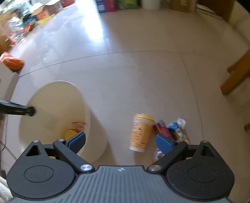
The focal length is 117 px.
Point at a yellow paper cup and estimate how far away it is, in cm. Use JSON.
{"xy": [141, 133], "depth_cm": 40.9}
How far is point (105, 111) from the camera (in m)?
0.53
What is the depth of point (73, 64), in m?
0.68
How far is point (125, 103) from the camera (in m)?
0.53
